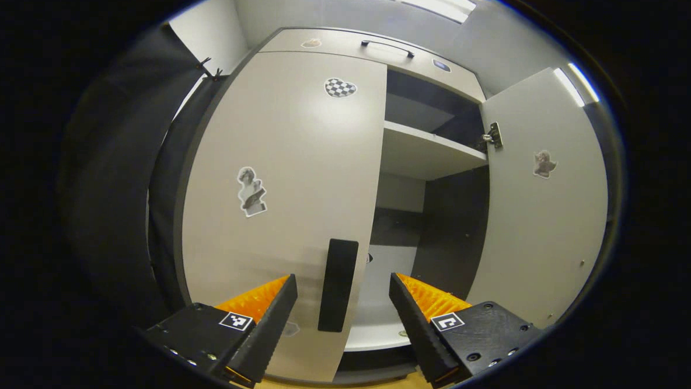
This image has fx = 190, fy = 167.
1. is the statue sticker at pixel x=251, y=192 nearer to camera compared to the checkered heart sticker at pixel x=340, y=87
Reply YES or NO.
YES
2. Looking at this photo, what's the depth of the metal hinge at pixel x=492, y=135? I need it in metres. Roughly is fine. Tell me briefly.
Estimated at 0.24 m.
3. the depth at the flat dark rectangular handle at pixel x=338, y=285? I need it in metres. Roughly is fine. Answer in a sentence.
It's about 0.17 m away.
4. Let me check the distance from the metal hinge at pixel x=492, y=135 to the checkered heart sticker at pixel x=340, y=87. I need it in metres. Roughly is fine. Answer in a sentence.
It's about 0.27 m.
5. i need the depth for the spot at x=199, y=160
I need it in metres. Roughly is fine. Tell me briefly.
Around 0.18 m.
